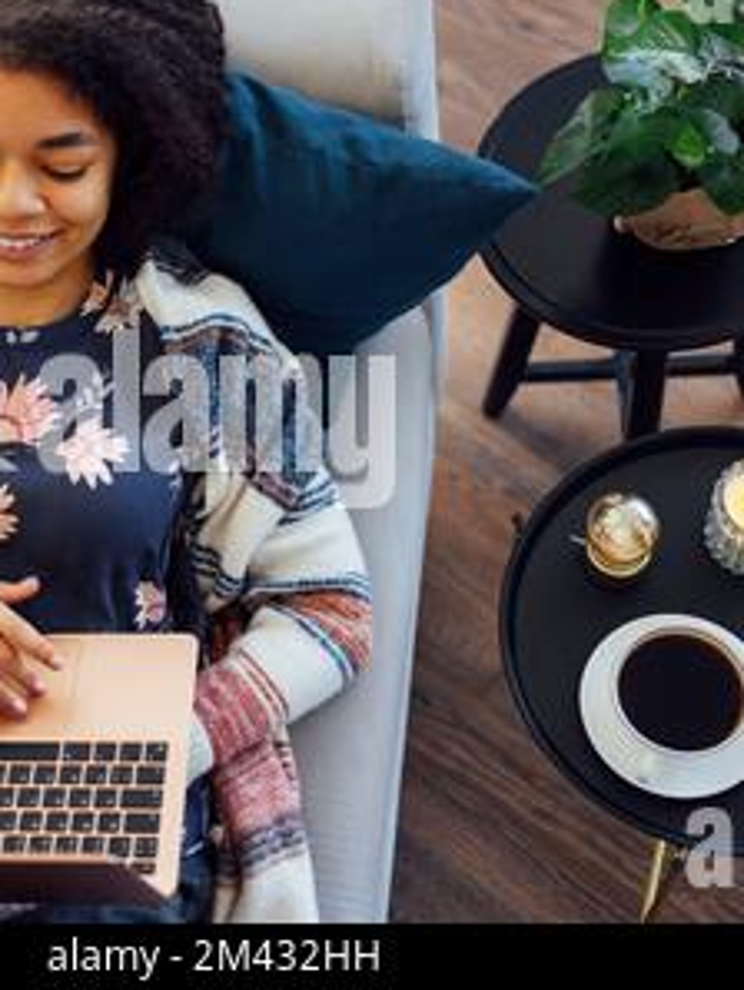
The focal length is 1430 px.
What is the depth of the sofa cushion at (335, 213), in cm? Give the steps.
Endpoints: (227, 84), (534, 196)
True span ≈ 27.9 cm
Span in the image = √((534 - 227)² + (196 - 84)²) = 327 px
Depth = focal length × true span / span in the image = 1430 × 27.9 / 327 = 122.0 cm
